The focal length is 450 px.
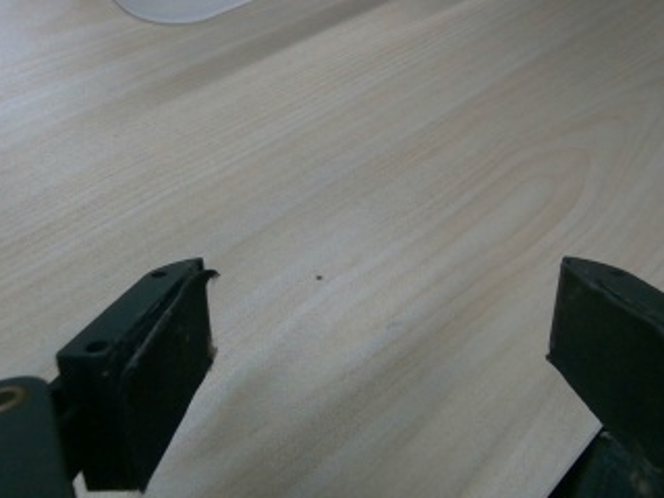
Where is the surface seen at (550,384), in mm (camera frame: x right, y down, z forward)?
(64, 40, 129)

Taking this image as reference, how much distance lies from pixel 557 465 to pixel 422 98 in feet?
0.458

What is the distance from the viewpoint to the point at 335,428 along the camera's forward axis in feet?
0.391

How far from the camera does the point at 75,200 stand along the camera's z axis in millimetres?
149

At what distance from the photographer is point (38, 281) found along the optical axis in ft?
0.439

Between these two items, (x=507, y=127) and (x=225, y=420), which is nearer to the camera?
(x=225, y=420)

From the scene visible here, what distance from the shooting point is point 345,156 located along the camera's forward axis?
0.166 m

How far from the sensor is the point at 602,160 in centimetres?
17.5

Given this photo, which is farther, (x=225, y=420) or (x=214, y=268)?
(x=214, y=268)

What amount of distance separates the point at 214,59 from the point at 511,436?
0.576 feet

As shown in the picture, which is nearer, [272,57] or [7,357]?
[7,357]

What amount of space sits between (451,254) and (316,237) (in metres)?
0.045

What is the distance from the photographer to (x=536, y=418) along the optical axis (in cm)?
12.4

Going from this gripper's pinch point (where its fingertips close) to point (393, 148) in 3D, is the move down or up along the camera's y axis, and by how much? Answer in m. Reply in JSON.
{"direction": "up", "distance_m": 0.046}

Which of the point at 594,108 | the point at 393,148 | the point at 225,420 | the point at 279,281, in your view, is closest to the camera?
the point at 225,420

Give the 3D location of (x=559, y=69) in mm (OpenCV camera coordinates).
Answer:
(104, -82, 202)

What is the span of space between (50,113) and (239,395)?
126mm

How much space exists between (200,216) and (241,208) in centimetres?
1.4

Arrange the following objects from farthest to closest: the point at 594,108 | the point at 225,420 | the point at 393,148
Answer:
1. the point at 594,108
2. the point at 393,148
3. the point at 225,420

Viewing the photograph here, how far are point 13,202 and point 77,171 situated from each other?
0.021 meters

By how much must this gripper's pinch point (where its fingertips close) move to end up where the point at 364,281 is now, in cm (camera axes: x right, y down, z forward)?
(-0.3, 0.3, 2.8)

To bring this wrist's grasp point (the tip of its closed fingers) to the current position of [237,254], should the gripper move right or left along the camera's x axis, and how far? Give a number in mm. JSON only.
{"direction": "left", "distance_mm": 43}

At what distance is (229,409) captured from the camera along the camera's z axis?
0.393 ft

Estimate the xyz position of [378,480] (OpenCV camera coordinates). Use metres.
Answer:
(0.012, 0.059, 0.114)

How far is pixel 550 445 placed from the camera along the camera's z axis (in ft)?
0.396

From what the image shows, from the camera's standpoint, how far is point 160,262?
0.139m

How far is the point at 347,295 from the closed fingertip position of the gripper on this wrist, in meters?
0.028
